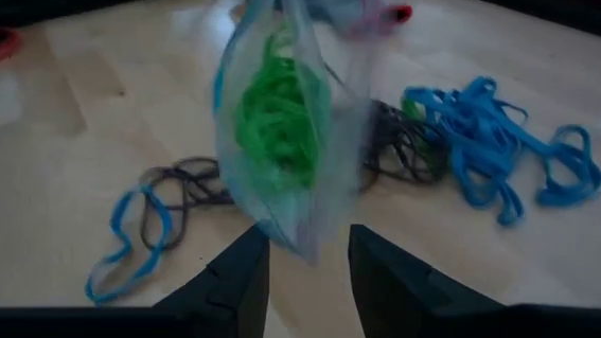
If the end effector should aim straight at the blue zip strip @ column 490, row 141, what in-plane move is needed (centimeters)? In its own frame, the gripper should go toward the blue zip strip @ column 490, row 141 by 13.4cm right and 0.1cm up.
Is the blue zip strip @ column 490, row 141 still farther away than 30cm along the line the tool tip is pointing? No.
